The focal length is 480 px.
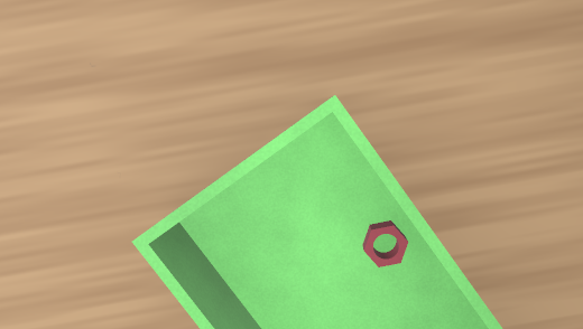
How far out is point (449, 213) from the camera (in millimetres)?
163

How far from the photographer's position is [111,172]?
0.170m

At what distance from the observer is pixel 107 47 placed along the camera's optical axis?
16.4 cm

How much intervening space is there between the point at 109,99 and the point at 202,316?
7.8 centimetres

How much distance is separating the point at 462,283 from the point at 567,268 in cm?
5.4

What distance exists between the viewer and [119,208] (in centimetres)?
17.2

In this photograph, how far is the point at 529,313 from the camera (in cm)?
16.5

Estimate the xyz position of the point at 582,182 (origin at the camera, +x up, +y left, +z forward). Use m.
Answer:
(-0.006, -0.100, 0.157)

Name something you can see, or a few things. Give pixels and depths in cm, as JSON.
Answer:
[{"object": "tray", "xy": [322, 288], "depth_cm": 16.7}, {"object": "nut", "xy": [389, 255], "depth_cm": 15.9}]

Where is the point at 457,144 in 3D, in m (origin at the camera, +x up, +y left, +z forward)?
(0.007, -0.057, 0.159)

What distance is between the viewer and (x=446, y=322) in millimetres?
165

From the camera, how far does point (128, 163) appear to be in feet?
0.555

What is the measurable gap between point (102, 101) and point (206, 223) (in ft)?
0.176

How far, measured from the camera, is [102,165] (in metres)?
0.170
